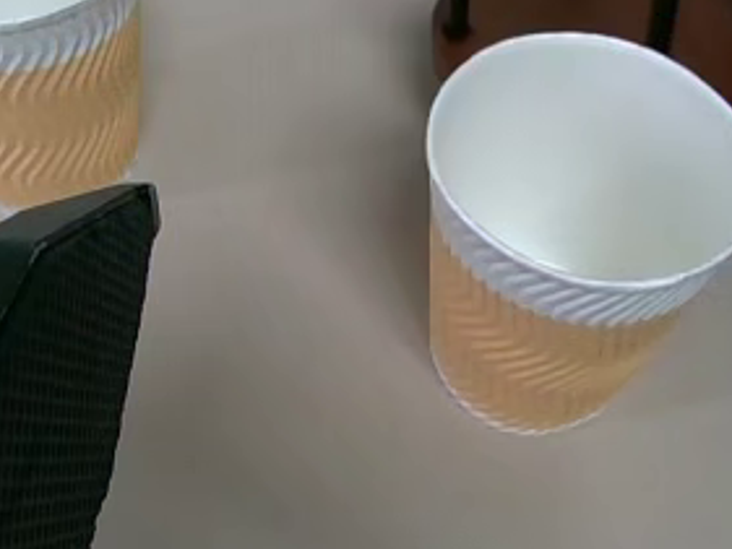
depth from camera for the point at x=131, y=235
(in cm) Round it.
Around 10 centimeters
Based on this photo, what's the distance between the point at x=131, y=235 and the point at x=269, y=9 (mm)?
Around 273 millimeters
